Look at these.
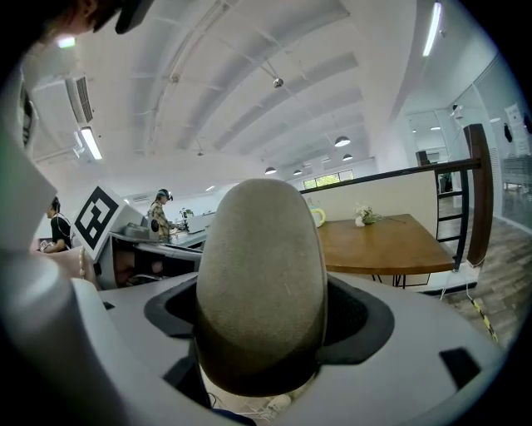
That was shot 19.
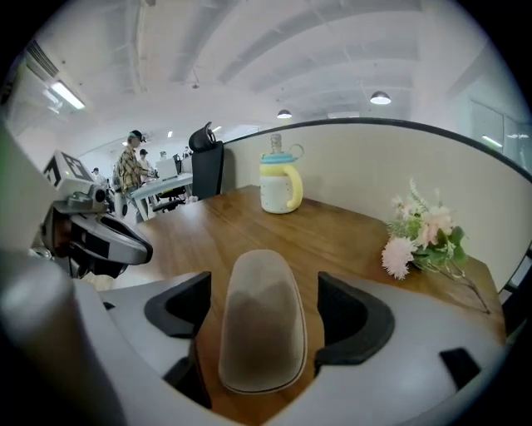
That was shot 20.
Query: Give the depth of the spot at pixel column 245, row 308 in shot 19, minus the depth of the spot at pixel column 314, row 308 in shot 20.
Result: -6 cm.
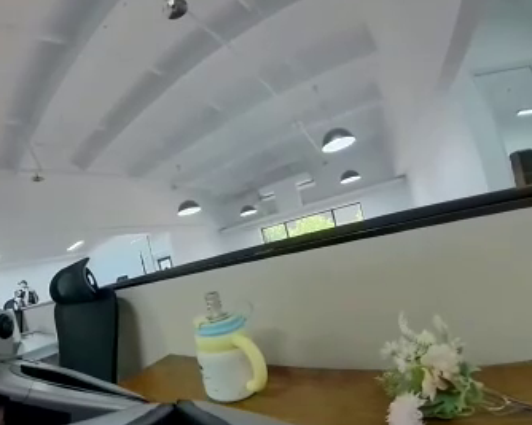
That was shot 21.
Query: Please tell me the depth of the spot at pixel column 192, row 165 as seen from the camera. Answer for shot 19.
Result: ~418 cm.
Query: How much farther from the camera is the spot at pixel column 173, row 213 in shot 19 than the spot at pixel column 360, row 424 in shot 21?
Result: 379 cm.
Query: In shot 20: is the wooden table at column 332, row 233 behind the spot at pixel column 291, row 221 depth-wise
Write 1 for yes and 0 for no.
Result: 0
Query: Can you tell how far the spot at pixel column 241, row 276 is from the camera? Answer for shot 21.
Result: ~59 cm.
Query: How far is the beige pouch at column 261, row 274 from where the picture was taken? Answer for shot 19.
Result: ~8 cm.
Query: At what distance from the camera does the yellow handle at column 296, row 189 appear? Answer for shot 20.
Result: ~27 cm.
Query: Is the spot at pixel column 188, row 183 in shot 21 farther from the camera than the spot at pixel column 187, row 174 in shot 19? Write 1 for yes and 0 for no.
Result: 1
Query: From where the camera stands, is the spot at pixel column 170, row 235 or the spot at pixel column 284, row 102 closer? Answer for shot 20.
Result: The spot at pixel column 170, row 235.
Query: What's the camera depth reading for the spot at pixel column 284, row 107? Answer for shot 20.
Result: ~435 cm.
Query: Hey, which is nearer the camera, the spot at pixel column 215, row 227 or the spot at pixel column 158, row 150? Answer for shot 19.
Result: The spot at pixel column 215, row 227.
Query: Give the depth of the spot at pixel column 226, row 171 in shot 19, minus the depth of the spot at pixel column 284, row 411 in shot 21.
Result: 473 cm.
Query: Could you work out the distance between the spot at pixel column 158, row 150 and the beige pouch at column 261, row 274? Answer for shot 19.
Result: ~508 cm.
